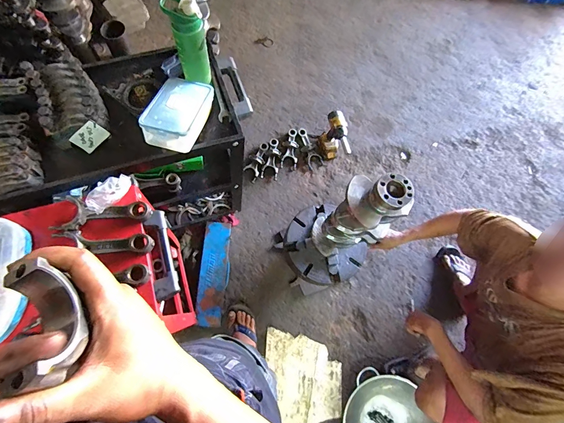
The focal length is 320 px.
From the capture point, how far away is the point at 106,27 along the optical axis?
1.431 m

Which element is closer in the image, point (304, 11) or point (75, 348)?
point (75, 348)

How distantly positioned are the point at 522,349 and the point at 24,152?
1.270 m

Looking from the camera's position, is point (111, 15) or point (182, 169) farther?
point (111, 15)

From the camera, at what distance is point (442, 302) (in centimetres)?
141.1

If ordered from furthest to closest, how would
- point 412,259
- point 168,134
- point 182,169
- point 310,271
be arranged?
point 412,259
point 310,271
point 182,169
point 168,134

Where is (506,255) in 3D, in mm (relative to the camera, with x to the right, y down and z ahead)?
(613, 121, 956)

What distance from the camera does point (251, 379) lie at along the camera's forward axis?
47.8 cm

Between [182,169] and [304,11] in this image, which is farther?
[304,11]

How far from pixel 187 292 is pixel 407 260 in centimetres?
96.1

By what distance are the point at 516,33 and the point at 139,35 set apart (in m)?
2.135

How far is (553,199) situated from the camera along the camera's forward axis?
5.380ft

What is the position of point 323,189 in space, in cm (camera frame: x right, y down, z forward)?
(18.6, -10.5, 154.7)

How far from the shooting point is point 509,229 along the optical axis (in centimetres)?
96.9

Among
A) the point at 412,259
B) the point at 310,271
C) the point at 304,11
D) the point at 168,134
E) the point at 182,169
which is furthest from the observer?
the point at 304,11

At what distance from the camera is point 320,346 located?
132.4 centimetres

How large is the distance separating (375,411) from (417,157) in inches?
44.44

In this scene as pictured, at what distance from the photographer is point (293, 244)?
1202 mm

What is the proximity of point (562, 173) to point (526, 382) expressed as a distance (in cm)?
132.7

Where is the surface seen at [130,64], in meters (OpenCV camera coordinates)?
(-0.424, -0.409, 0.829)

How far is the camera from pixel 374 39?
1781mm

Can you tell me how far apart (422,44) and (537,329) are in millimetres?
1542

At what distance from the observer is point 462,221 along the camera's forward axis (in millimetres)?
1177
